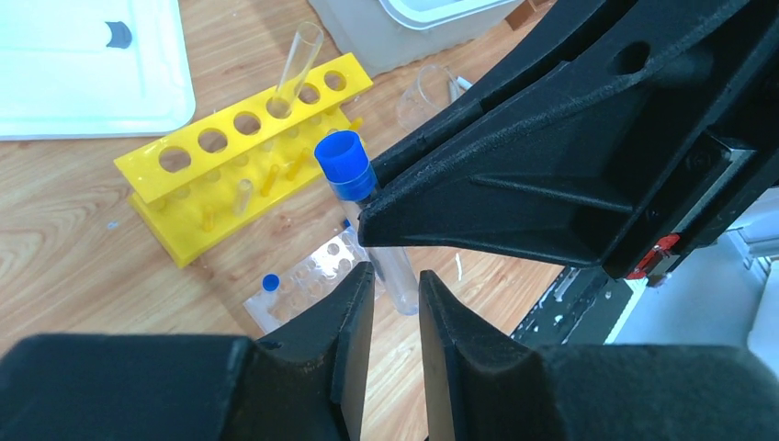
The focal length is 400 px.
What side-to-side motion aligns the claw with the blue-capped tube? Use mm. left 14
